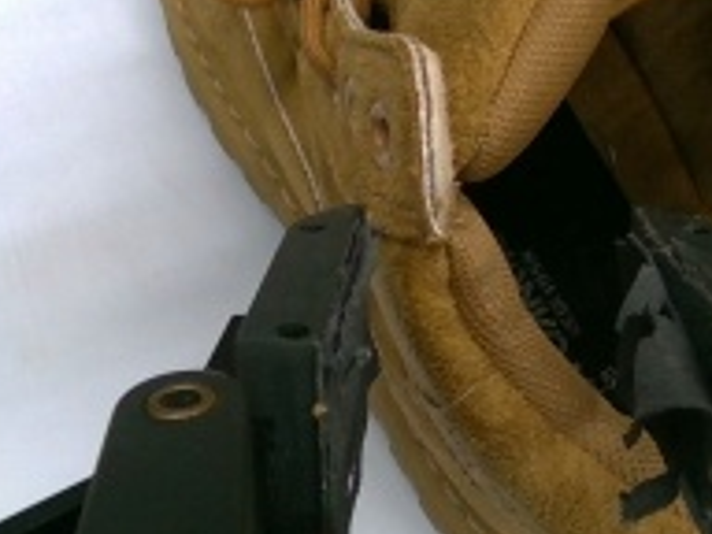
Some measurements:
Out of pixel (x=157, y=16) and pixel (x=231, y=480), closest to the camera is pixel (x=231, y=480).
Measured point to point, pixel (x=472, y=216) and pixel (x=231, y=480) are 5.6 centimeters apart.
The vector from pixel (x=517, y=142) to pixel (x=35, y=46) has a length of 20.8 centimeters.
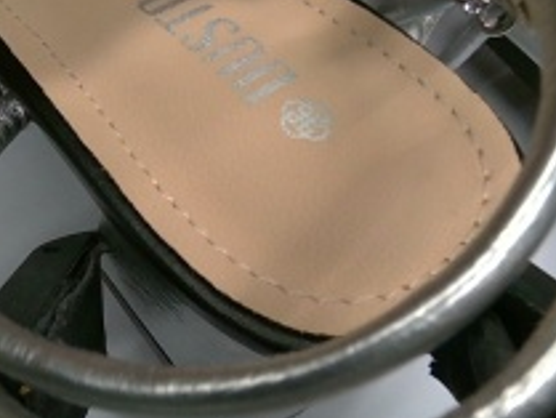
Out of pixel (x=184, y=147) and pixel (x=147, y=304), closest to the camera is pixel (x=184, y=147).
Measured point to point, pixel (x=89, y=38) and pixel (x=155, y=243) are 3.8 centimeters apart.
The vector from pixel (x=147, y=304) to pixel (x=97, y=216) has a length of 4.1 centimeters.
